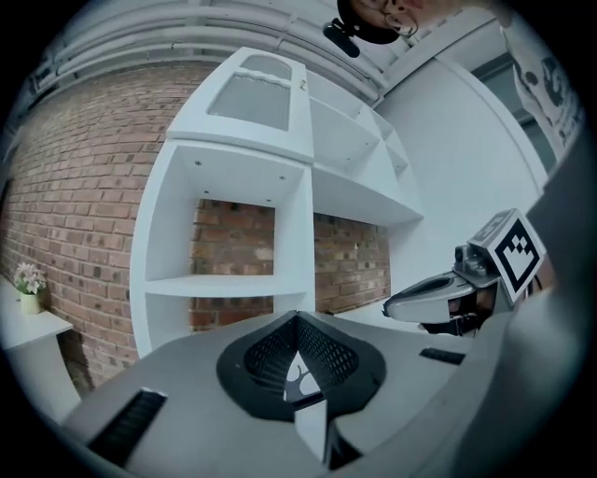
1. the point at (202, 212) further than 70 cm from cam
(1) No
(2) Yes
(1) No
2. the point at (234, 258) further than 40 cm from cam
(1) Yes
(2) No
(1) Yes
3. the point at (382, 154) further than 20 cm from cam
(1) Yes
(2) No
(1) Yes
